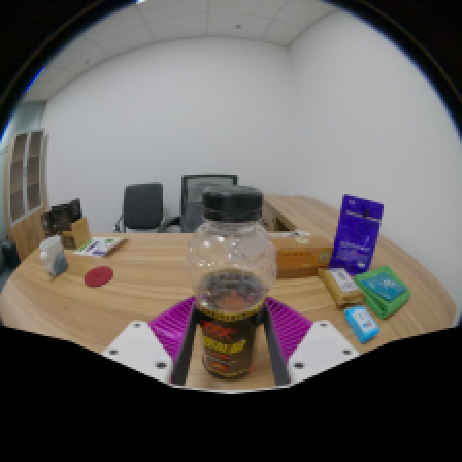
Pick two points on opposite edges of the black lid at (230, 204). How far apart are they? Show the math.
True size ≈ 3.7 cm
Opposite edges: (203, 204), (260, 204)
Size in the image = 260 - 203 = 57 px
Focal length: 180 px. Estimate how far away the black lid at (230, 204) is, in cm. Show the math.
Distance from the camera = focal length · true size / size in the image = 180 · 3.7 / 57 = 11.7 cm
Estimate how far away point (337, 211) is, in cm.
103.4
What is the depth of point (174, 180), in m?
1.622
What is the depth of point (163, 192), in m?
1.653
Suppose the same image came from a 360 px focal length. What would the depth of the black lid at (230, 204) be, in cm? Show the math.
Distance from the camera = focal length · true size / size in the image = 360 · 3.7 / 57 = 23.4 cm
